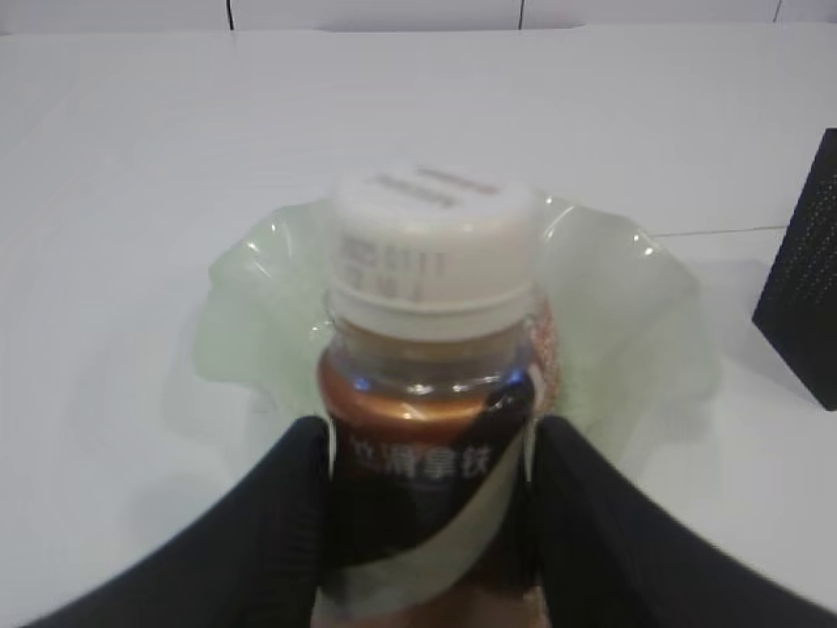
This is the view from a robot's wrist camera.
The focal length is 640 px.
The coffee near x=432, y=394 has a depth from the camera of 10.0 centimeters.
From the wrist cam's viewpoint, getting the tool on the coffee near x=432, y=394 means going up.
